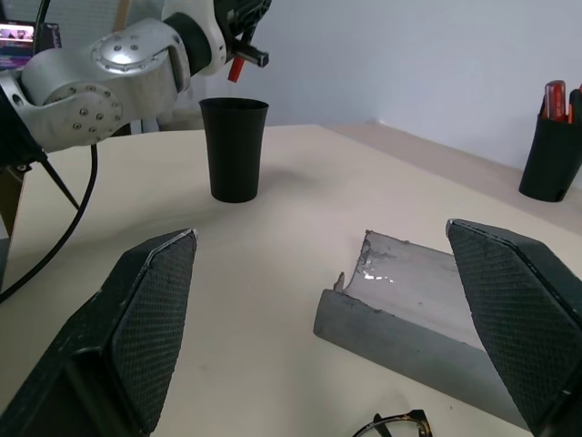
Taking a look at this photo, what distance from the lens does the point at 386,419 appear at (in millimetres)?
202

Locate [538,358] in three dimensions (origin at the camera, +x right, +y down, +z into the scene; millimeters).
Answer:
(46, 26, 66)

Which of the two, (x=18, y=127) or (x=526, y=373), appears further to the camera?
(x=18, y=127)

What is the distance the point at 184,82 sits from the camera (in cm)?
29.9

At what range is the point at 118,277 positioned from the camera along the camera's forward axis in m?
0.068

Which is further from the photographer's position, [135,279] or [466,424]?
[466,424]

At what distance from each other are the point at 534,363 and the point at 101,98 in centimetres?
28.7

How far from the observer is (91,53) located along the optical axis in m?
0.262

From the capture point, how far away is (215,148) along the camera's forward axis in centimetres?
41.3

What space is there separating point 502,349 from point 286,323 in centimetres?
21.0

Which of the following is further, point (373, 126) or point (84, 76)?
point (373, 126)

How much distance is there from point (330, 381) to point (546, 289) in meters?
0.190

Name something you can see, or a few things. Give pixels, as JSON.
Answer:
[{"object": "black cup", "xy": [234, 148]}]

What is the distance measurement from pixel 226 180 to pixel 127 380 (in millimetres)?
382

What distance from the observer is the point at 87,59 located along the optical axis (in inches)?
10.20

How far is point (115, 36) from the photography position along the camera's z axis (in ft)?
0.892

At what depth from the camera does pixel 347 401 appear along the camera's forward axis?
0.218m

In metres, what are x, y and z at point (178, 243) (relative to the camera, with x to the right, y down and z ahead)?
(-0.026, 0.006, 0.087)
